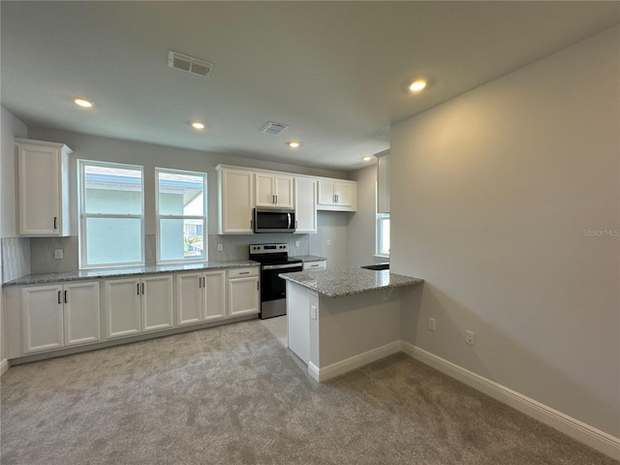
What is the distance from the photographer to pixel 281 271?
4.14 m

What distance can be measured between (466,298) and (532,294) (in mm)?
486

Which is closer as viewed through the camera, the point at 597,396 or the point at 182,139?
the point at 597,396

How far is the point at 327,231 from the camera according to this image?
5320 mm

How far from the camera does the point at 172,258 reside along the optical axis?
12.7 feet

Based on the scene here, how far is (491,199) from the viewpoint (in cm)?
211

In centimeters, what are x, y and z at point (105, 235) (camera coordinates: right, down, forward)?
(-283, 5, 348)

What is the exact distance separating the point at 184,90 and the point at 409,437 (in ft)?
10.5

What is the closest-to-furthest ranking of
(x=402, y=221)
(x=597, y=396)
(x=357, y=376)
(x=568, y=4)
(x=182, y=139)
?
(x=568, y=4), (x=597, y=396), (x=357, y=376), (x=402, y=221), (x=182, y=139)

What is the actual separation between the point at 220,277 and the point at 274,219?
1287 mm

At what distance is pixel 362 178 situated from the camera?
16.6ft

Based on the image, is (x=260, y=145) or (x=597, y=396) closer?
(x=597, y=396)

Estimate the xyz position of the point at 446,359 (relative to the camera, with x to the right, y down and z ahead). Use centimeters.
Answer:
(133, 124, 246)

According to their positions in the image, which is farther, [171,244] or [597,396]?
[171,244]

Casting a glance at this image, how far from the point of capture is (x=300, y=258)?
15.4ft

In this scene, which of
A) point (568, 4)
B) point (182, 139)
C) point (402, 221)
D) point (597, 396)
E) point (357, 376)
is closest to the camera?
point (568, 4)

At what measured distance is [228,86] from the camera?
2174mm

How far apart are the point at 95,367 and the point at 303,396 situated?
7.31 ft

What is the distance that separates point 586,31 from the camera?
1.57m

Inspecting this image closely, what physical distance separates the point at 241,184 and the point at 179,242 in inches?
52.2

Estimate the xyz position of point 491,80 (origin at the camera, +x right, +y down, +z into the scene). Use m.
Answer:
(1.49, -1.25, 2.07)

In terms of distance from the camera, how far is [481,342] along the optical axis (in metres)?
2.18

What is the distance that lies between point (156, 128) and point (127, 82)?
1.01 meters
